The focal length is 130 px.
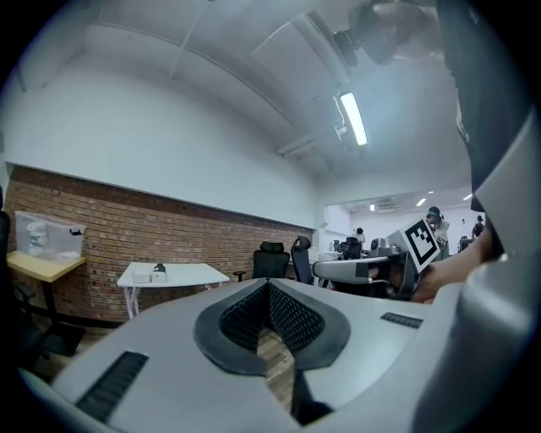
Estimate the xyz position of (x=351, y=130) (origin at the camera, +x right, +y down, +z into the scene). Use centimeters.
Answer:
(163.0, -172.3, 199.8)

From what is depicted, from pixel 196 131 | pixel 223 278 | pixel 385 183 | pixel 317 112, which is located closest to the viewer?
pixel 223 278

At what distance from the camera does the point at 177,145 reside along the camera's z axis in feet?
3.65

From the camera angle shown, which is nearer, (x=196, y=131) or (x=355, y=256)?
(x=196, y=131)

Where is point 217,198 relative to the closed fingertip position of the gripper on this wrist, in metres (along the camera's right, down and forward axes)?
(-0.623, -0.276, 1.339)

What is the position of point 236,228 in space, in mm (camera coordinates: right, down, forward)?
(-467, 167, 1761)

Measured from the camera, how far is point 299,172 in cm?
298.8

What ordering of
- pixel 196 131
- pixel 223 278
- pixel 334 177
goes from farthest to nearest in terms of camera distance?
1. pixel 334 177
2. pixel 196 131
3. pixel 223 278

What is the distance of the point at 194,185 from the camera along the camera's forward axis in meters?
1.26

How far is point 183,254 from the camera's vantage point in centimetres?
122.6

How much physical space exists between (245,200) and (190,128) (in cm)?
116.6

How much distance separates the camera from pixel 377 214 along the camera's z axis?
201.75 inches

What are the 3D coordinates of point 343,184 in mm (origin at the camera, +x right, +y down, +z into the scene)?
(2013, -874, 3121)

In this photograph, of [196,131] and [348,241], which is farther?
[348,241]

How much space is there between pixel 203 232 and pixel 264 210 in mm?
959

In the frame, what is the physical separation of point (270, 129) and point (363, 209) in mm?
5976

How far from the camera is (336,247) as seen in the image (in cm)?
433.9

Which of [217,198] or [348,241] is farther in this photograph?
[348,241]

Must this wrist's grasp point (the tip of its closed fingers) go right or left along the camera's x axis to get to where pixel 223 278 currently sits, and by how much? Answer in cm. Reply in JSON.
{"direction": "left", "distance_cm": 38.8}

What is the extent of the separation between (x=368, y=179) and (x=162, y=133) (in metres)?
4.07

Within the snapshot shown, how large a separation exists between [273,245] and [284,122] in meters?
2.18

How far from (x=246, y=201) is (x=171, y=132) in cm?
126.8

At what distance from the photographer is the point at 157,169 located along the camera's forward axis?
0.97 meters

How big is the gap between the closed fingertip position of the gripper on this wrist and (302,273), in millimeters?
1403

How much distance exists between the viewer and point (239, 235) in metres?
1.79

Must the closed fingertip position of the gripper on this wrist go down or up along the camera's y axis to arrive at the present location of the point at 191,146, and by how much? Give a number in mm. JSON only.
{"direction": "up", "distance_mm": 863}

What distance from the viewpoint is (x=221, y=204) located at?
1475 millimetres
